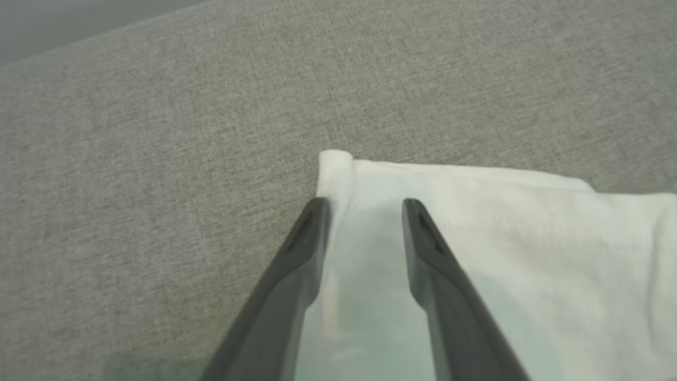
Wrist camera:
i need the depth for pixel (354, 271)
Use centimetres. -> 10.6 cm
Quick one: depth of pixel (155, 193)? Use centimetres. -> 11.3 cm
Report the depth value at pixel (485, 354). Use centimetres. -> 5.9 cm
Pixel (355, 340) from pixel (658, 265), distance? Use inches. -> 4.1 in
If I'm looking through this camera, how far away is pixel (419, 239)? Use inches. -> 3.4 in
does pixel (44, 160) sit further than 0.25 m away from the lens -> No
